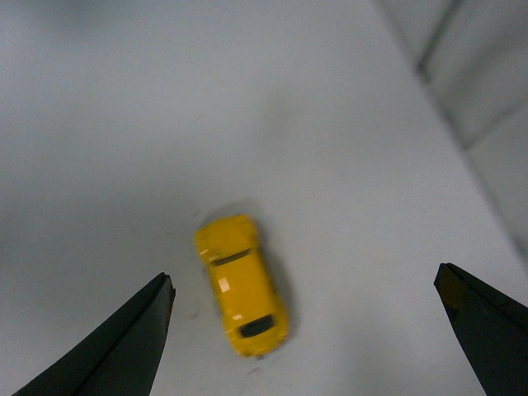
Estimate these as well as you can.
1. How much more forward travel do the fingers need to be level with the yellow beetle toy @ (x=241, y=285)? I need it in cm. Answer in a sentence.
Along where the gripper points, the separation between its tips and the yellow beetle toy @ (x=241, y=285) is 10.4cm.
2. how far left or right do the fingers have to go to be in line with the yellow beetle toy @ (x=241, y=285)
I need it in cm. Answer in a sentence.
Measured sideways from the fingers, the position of the yellow beetle toy @ (x=241, y=285) is 2.5cm to the left.
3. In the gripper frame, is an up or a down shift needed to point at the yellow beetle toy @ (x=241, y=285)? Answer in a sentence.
In the end effector's frame, the vertical direction toward the yellow beetle toy @ (x=241, y=285) is down.
